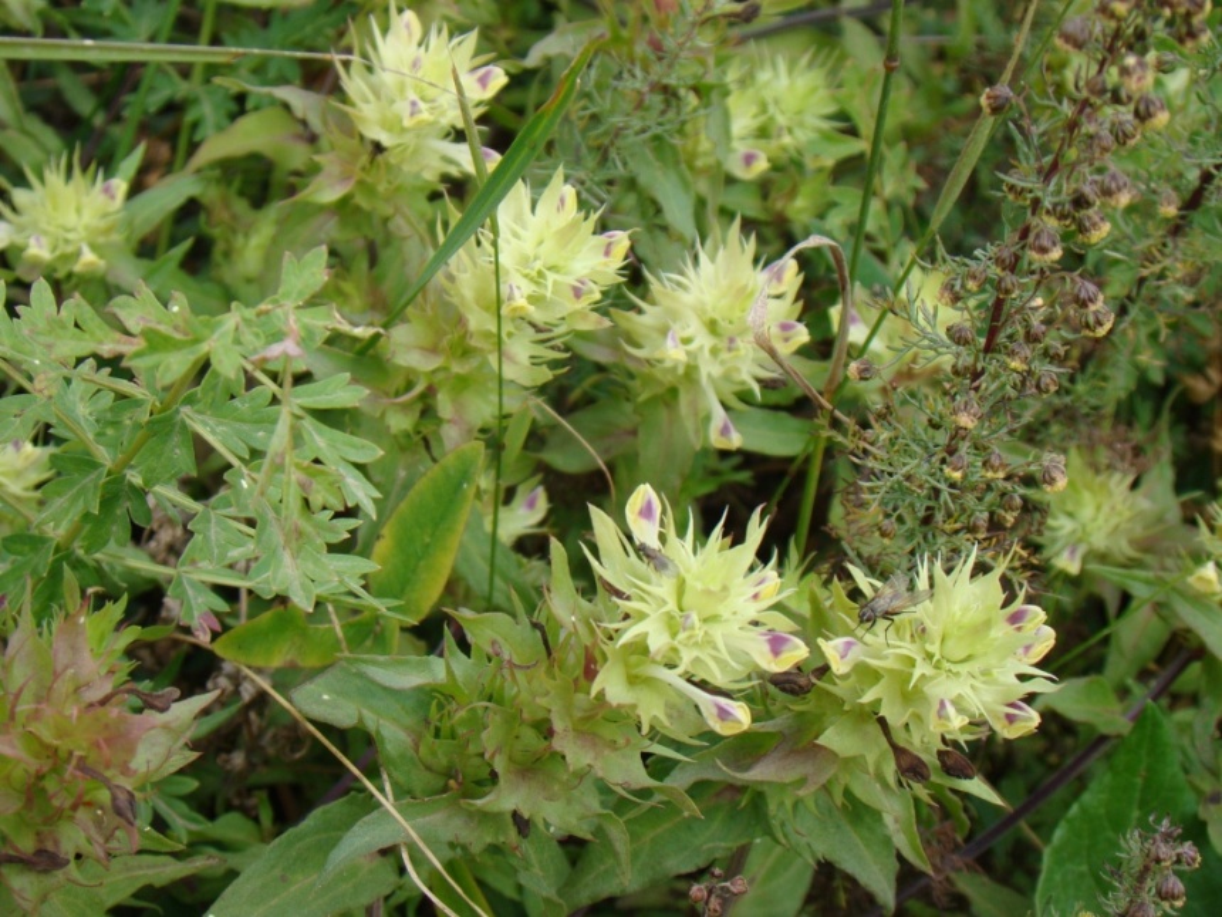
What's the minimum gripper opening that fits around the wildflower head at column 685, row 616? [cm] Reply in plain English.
A gripper closing on the wildflower head at column 685, row 616 needs an opening of about 2.8 cm.
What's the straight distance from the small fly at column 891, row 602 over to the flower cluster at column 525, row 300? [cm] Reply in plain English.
The segment joining the small fly at column 891, row 602 and the flower cluster at column 525, row 300 has a length of 6.0 cm.
